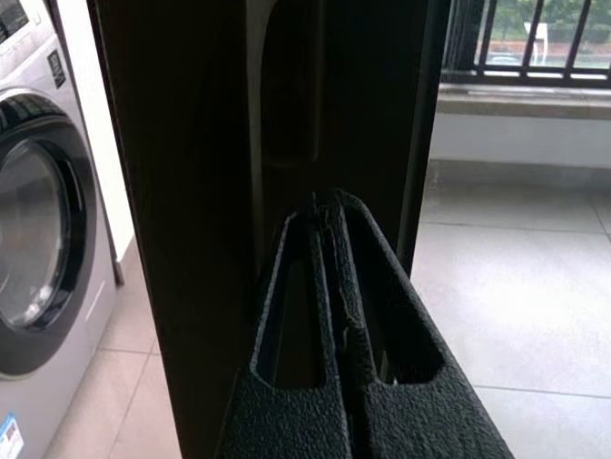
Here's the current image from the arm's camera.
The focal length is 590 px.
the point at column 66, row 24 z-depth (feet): 3.6
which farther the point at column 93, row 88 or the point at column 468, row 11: point at column 468, row 11
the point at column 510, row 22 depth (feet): 5.5
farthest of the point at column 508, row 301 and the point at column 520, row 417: point at column 508, row 301
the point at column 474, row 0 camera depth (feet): 5.4
